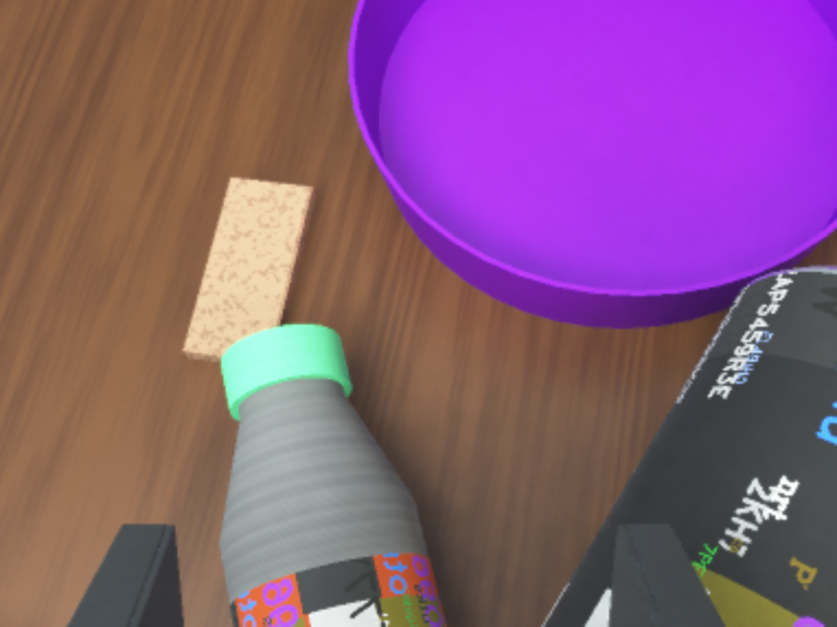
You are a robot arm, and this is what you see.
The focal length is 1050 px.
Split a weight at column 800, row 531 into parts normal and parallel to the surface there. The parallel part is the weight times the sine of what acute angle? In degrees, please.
8°.
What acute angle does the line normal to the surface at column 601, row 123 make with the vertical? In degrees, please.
0°.
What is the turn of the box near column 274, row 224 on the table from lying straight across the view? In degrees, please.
80°.
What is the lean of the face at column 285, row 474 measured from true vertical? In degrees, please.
70°.
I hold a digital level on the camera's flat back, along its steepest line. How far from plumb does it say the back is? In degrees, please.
66°.
